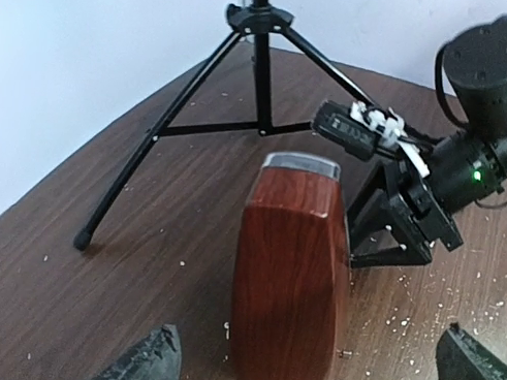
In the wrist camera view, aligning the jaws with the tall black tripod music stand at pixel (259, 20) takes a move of 53 mm to the left and 89 mm up.
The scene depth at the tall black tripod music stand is 337 mm.
